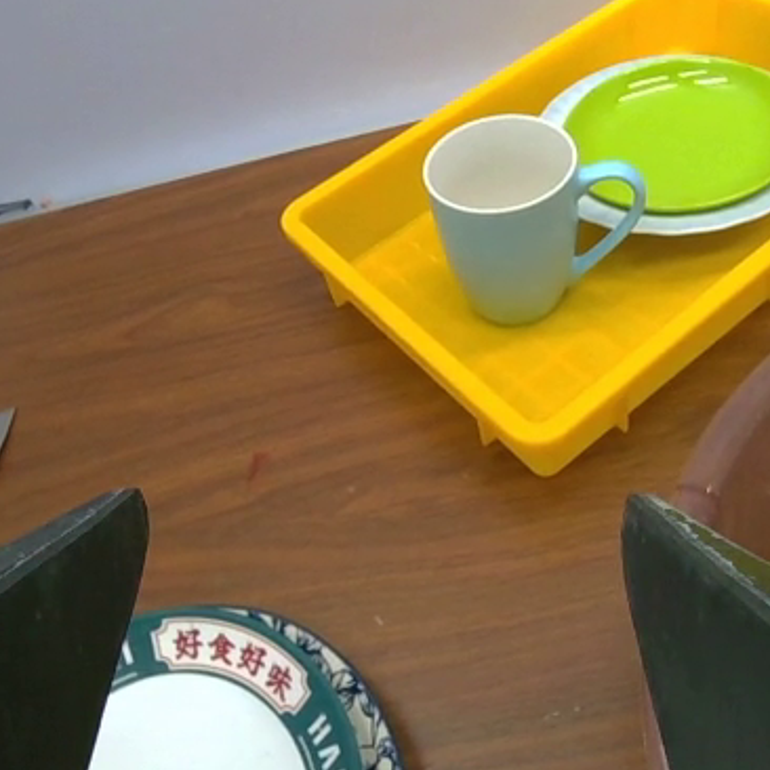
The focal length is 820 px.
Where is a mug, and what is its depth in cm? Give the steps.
Location: (503, 179)
Edges: (447, 133), (585, 271)
Apparent span = sqrt((585 - 447)^2 + (271 - 133)^2) = 195 px
Actual span ≈ 11.4 cm
Distance from the camera = focal length * actual span / apparent span = 820 * 11.4 / 195 = 47.9 cm
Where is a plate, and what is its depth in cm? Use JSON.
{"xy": [228, 768], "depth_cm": 36.5}
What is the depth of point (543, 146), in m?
0.455
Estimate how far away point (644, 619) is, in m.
0.134
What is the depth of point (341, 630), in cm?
41.0
